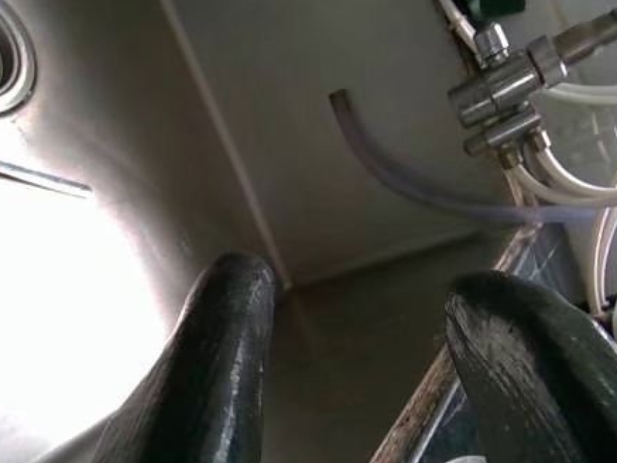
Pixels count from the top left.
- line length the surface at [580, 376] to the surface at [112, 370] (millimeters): 335
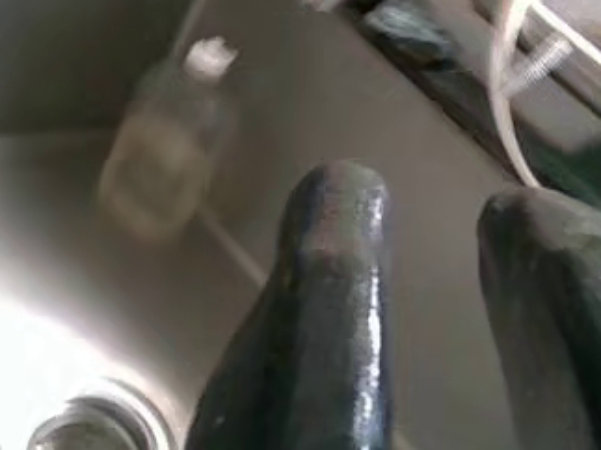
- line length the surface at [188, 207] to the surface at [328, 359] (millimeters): 534
